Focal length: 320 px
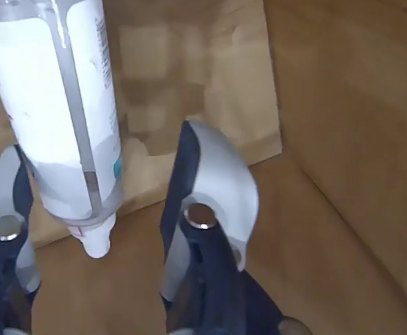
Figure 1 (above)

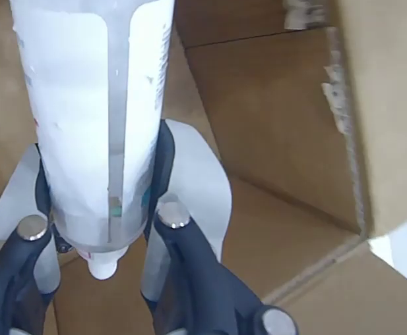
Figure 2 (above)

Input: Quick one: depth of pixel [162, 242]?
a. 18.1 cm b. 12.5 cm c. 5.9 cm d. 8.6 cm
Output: d
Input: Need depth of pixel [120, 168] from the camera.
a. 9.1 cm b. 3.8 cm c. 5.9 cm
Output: a
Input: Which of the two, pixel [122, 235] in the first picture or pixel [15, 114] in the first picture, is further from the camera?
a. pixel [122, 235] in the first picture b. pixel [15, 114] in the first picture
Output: a
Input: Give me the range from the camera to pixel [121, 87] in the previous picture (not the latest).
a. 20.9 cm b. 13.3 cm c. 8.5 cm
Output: b
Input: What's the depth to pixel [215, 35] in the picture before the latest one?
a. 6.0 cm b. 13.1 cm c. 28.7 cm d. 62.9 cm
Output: b
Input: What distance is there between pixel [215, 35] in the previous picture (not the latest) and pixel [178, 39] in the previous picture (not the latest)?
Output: 1.6 cm.
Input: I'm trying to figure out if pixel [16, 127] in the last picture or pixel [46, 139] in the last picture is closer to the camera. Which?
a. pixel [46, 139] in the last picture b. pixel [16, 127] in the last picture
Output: a
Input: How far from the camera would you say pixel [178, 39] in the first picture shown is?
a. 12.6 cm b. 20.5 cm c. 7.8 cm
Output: a
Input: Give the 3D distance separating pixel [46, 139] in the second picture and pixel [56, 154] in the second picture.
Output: 0.5 cm.
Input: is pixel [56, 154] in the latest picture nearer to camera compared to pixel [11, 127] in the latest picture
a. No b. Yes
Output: b
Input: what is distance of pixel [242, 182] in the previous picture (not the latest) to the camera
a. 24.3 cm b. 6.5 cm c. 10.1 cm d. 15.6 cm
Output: c
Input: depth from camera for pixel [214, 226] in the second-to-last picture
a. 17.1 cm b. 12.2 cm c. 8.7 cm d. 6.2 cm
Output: c
